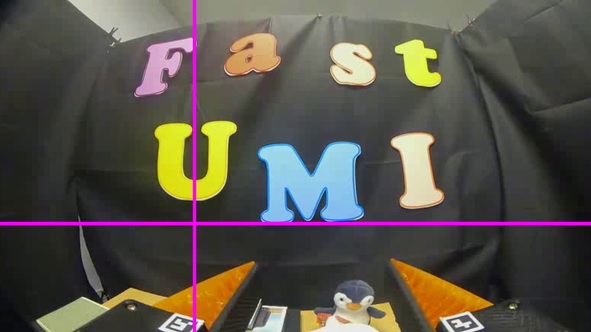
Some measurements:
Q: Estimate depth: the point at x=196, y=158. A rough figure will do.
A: 88 cm
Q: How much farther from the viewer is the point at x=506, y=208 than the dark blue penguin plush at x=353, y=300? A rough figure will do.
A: 18 cm
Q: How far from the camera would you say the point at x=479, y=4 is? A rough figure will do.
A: 136 cm
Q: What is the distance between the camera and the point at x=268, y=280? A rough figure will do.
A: 78 cm
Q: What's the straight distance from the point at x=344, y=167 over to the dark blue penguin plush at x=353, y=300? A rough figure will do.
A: 49 cm
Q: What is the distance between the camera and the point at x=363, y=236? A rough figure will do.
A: 78 cm
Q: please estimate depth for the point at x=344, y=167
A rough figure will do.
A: 82 cm
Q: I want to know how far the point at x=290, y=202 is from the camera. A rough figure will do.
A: 83 cm
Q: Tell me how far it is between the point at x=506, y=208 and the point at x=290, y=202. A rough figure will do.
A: 82 cm
